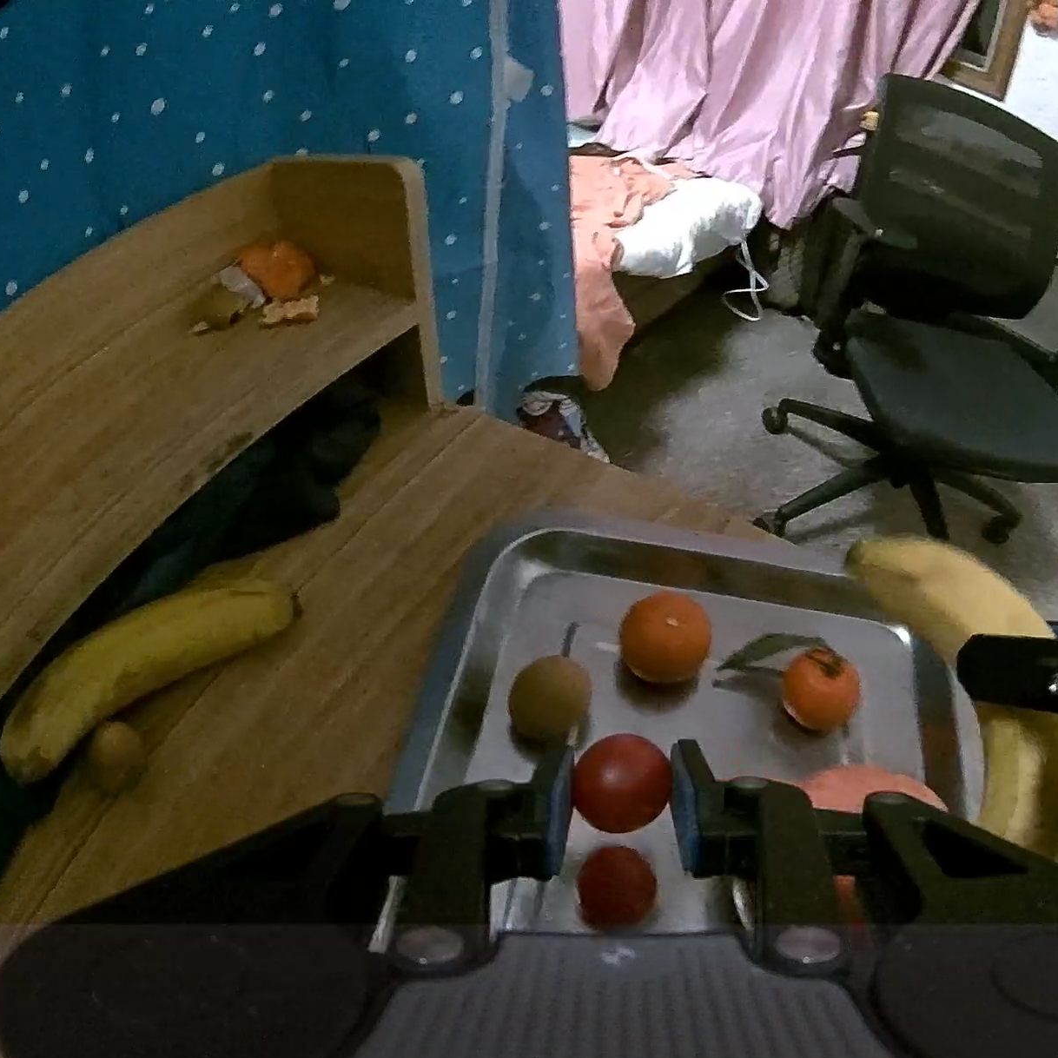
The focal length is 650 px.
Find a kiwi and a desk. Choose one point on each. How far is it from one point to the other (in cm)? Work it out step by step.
Kiwi: at (549, 698), depth ≈ 21.1 cm
Desk: at (267, 677), depth ≈ 22.7 cm
Gap across the image ≈ 11.6 cm
Depth gap = 22.7 − 21.1 = 1.6 cm
Distance = √(gap across the image² + depth gap²) = √(11.6² + 1.6²) = 11.7 cm
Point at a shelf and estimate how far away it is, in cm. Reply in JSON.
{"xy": [137, 365], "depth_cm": 23.4}
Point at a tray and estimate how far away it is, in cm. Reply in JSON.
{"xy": [459, 695], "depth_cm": 22.0}
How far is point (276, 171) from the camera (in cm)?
24.8
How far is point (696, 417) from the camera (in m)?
1.516
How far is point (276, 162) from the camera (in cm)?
24.5
